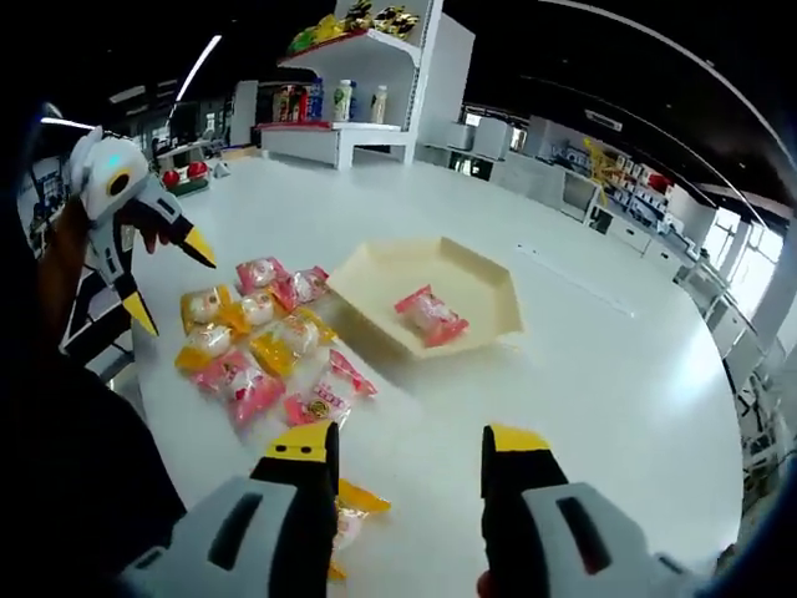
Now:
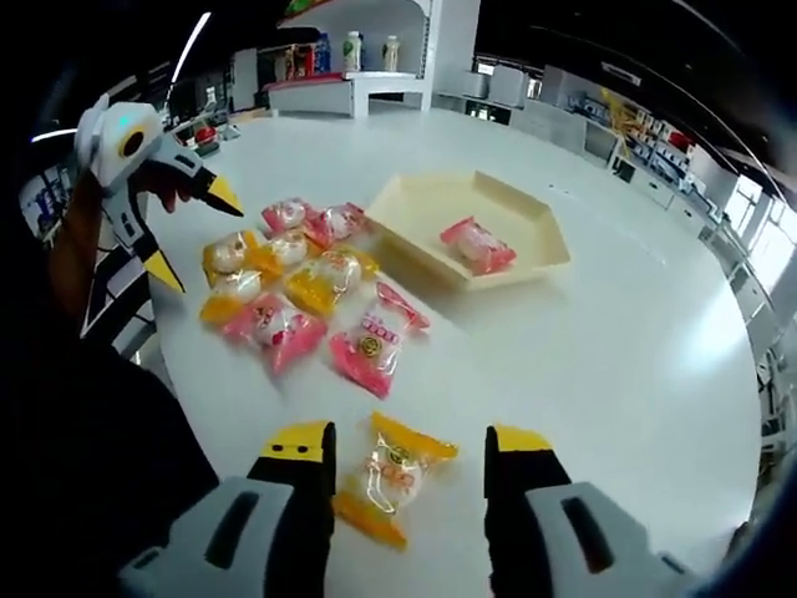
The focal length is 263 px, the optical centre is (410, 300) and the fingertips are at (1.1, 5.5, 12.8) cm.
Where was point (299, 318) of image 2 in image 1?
[259, 378]
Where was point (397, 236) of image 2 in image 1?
[353, 307]
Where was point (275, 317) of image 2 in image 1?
[239, 374]
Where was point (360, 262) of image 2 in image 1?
[319, 329]
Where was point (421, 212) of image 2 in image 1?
[383, 279]
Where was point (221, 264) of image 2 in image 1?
[196, 315]
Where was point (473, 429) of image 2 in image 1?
[406, 489]
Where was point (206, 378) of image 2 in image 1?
[178, 420]
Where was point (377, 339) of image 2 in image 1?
[326, 404]
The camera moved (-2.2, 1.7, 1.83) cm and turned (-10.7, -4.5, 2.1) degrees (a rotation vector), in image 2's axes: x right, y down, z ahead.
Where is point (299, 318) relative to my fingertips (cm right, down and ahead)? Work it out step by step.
Same point in image 1: (259, 378)
Lens distortion: too large to triangulate
Depth by eye ≈ 15.8 cm
Right of the camera ≈ -7.1 cm
Down from the camera ≈ 1.1 cm
Offset = (right, down, depth) − fingertips = (-7.1, 1.1, 15.8) − (1.1, 5.5, 12.8) = (-8.2, -4.4, 3.0) cm
If I closed now, would that point be between the fingertips? no
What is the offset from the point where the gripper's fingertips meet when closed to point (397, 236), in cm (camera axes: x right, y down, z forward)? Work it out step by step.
Same point in image 1: (353, 307)
Lens distortion: small
Without the rotation = (353, 307) rotated by (10.7, 4.5, -2.1) degrees = (373, 259)
Parallax in x = 373 − 397 = -24 px
Pixels from centre = 373 − 410 = -37 px
Depth = (focal length × move right − pixels from centre × move ahead) / parallax = (263 × (-2.2) − (-37) × 1.83) / (-24) = (-578.6 − (-67.71)) / (-24) = -510.89 / (-24) = 21.3 cm
Right of the camera = (x − centre x) × depth / focal length = (397 − 410) × 21.3 / 263 = -1.1 cm
Down from the camera = (y − centre y) × depth / focal length = (236 − 300) × 21.3 / 263 = -5.2 cm
Offset = (right, down, depth) − fingertips = (-1.1, -5.2, 21.3) − (1.1, 5.5, 12.8) = (-2.2, -10.7, 8.5) cm
If I closed now, would that point be between the fingertips? no
